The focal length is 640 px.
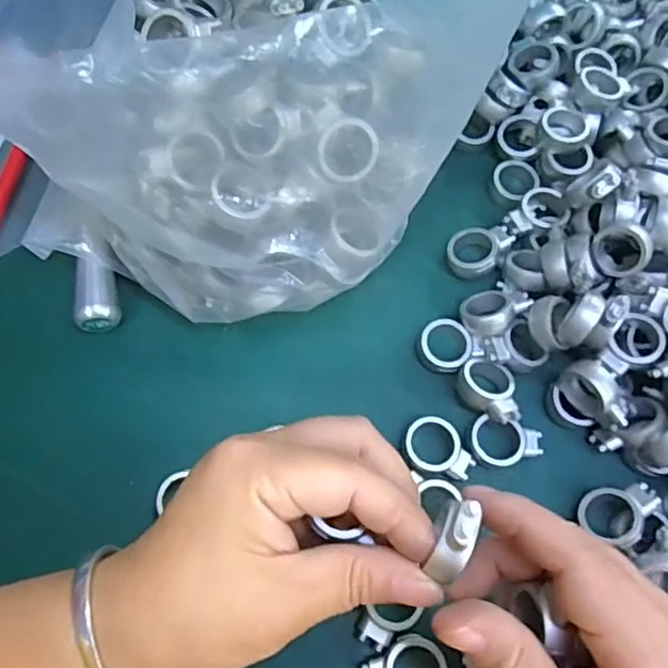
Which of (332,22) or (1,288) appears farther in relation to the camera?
(1,288)

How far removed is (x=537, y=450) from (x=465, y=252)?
0.356ft

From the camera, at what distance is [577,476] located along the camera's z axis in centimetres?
31.1

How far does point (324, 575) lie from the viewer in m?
0.202

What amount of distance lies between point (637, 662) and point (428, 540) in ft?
0.213

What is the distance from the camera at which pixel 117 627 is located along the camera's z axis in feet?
0.638

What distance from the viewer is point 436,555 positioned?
0.671ft

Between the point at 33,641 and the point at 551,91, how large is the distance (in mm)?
357

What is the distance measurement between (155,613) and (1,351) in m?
0.174

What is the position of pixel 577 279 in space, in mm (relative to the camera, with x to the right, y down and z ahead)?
(114, -26, 309)

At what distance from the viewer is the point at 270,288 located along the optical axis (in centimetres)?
28.1

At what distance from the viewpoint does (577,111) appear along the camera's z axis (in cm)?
35.5

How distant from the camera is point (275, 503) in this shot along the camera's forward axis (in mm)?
198

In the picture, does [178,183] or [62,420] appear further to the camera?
[62,420]

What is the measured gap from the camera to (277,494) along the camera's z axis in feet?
0.647

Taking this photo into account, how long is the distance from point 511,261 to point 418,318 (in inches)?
2.15

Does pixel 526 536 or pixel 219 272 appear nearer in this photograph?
pixel 526 536

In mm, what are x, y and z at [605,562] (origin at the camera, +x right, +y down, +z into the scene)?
(82, 70, 199)

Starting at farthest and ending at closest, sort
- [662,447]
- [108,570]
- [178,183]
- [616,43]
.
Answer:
1. [616,43]
2. [662,447]
3. [178,183]
4. [108,570]

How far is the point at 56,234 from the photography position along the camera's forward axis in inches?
11.90

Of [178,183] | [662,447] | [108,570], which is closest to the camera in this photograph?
[108,570]

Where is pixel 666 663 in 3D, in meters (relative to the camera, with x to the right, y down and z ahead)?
(0.092, 0.092, 0.184)

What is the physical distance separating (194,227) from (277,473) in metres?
0.114
